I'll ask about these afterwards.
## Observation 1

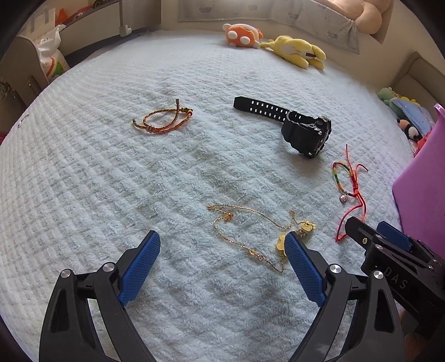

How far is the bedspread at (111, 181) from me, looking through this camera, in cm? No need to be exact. 14 centimetres
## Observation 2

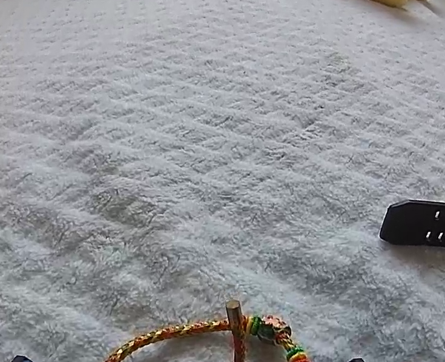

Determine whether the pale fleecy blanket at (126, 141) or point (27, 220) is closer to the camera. point (27, 220)
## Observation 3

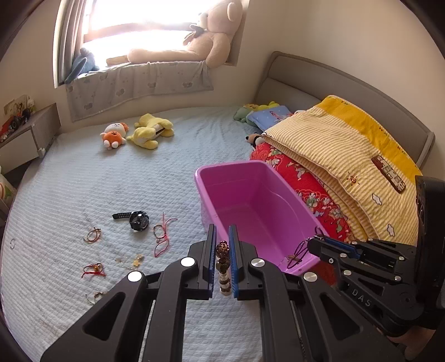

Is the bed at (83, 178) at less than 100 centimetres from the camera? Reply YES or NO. YES
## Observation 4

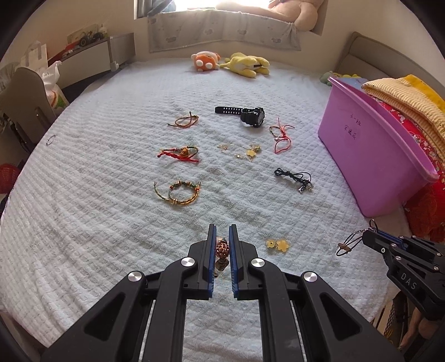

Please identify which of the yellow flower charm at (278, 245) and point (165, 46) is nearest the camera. the yellow flower charm at (278, 245)
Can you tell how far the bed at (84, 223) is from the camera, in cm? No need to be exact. 22 centimetres
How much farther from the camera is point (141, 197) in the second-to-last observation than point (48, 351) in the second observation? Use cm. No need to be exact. 48 centimetres
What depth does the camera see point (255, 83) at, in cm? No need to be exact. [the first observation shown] 27 centimetres
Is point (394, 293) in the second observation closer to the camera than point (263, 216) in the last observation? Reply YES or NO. YES
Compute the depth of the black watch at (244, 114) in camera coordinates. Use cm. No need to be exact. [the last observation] 40 centimetres
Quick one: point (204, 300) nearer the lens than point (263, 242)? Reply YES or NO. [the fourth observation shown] YES
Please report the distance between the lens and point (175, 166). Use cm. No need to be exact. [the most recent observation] 31 centimetres
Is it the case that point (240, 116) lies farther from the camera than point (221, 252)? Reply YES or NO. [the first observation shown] YES
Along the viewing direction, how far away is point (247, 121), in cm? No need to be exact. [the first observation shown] 20 centimetres
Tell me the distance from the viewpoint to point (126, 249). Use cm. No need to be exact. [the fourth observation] 21 centimetres
